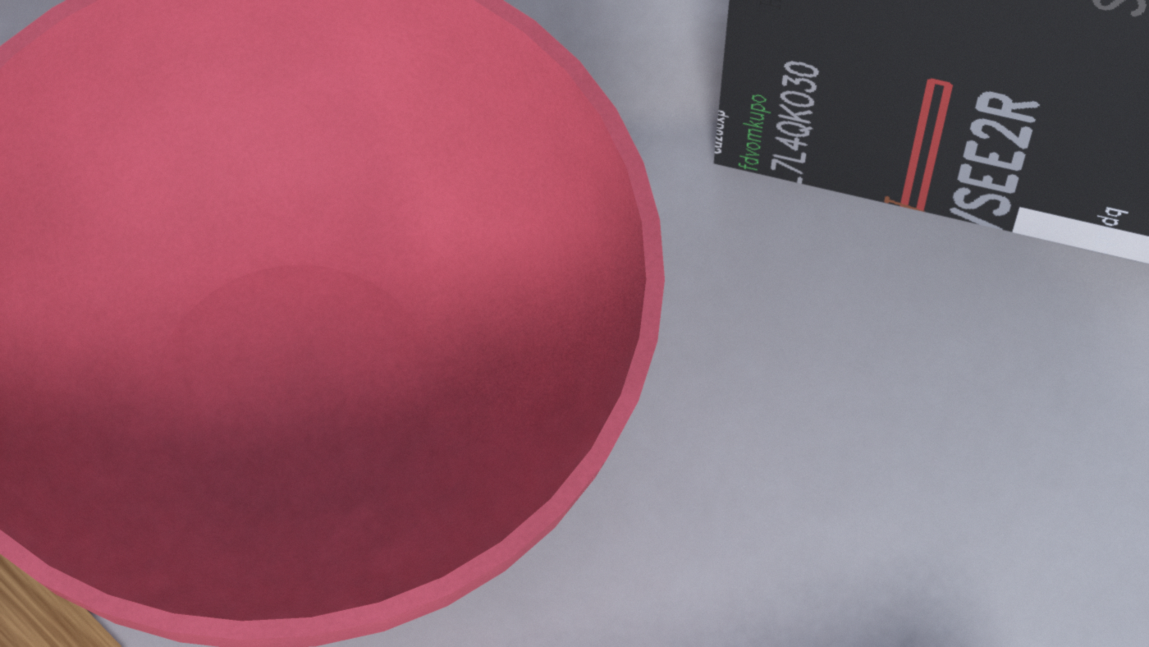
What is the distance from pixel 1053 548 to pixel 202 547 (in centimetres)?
14.6

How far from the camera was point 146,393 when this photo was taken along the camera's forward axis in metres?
0.506

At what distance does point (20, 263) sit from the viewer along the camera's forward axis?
1.635ft

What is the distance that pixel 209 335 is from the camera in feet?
1.678

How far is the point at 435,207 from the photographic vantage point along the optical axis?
51.5cm

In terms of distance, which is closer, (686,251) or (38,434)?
(38,434)

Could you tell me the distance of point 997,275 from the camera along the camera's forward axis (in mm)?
522

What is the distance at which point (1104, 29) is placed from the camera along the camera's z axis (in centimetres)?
46.2

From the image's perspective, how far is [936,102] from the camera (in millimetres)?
493

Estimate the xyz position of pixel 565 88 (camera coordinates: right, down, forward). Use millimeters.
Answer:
(-1, -40, 485)

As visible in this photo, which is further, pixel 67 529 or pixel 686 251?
pixel 686 251

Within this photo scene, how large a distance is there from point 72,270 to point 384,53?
2.62 inches

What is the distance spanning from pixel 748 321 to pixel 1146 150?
0.253 ft

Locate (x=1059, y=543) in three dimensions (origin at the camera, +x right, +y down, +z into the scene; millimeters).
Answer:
(84, 38, 499)

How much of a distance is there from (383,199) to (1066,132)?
12.1 centimetres

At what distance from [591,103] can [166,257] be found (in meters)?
0.087

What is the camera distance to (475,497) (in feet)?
1.611

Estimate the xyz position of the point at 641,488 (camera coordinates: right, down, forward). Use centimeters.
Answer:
(1.2, 2.9, 50.3)

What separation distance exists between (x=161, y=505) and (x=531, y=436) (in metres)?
0.065

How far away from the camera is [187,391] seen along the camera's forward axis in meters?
0.506
